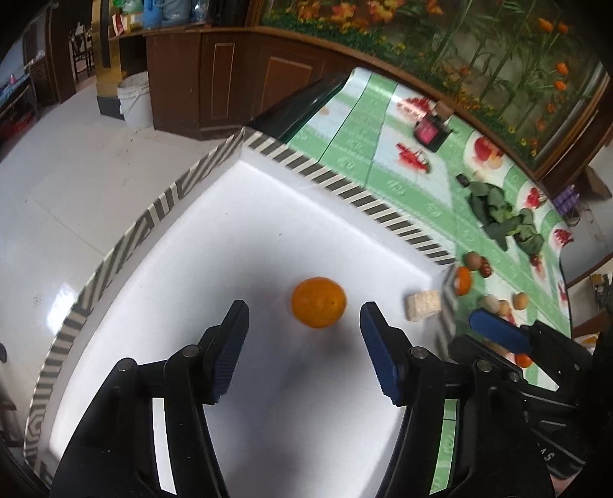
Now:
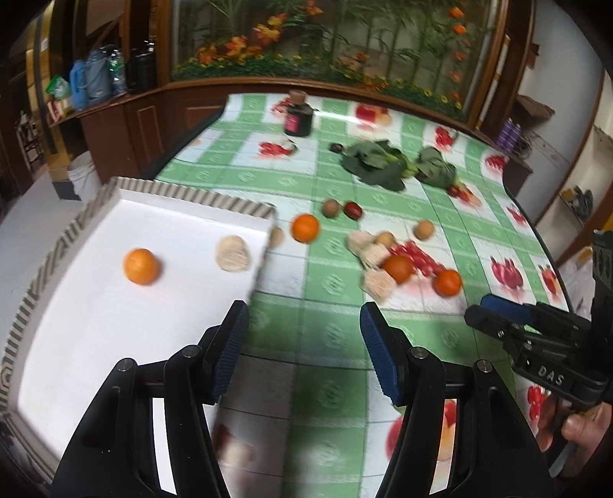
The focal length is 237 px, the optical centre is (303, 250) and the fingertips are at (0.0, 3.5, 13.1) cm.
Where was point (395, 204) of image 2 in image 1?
[503, 265]
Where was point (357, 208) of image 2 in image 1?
[488, 266]
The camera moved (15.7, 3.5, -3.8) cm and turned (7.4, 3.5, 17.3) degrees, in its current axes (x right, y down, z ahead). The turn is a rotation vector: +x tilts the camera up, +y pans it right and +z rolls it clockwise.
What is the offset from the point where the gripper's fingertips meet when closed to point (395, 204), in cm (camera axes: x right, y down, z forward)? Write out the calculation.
Match in image 1: (503, 265)
Lens distortion: too large to triangulate
Depth ≈ 32.6 cm
Right of the camera ≈ 13.5 cm
Down from the camera ≈ -6.8 cm
From the fingertips = (right, down, depth) − fingertips = (13.5, -6.8, 32.6) − (0.0, 3.5, 13.1) = (13.5, -10.3, 19.5) cm
Is that point where the fingertips would close? no
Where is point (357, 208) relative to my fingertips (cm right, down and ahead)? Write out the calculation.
Match in image 1: (488, 266)
Lens distortion: too large to triangulate
Depth ≈ 28.3 cm
Right of the camera ≈ 6.6 cm
Down from the camera ≈ -5.2 cm
From the fingertips = (right, down, depth) − fingertips = (6.6, -5.2, 28.3) − (0.0, 3.5, 13.1) = (6.6, -8.7, 15.2) cm
Is that point where the fingertips would close? no
